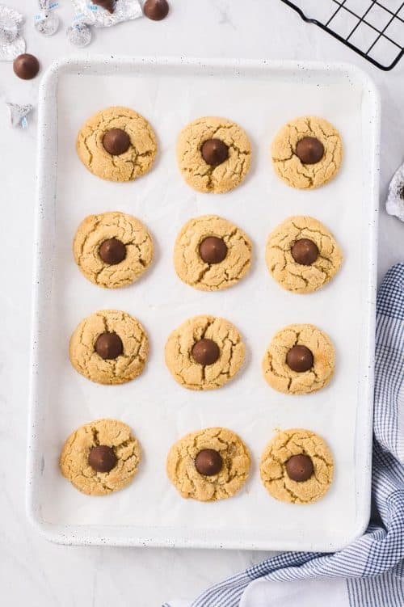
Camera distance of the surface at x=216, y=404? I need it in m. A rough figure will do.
0.83 meters

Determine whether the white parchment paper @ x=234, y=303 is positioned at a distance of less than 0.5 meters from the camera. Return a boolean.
False

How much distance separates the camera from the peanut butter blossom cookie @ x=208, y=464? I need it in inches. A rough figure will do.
32 inches

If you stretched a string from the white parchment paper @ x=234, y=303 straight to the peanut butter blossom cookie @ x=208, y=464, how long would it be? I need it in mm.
129 millimeters

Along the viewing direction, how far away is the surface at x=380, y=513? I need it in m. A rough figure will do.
0.84 meters

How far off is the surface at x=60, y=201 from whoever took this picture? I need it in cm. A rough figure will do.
83 centimeters

